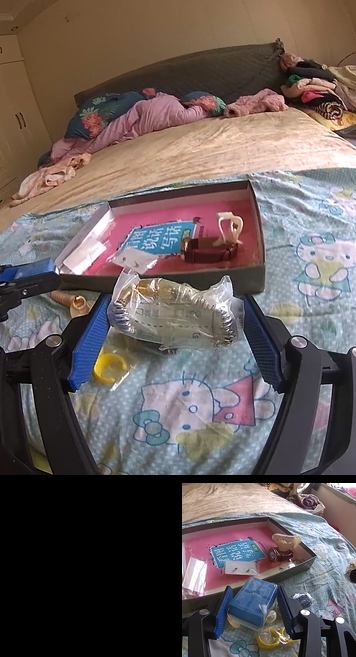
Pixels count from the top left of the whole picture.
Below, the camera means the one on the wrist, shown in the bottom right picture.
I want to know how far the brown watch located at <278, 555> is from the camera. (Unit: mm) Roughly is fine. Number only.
262
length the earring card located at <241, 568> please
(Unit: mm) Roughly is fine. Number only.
71
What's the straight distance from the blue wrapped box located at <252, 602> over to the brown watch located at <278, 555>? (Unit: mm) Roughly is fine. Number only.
184
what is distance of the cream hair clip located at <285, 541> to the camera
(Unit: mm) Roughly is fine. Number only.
292
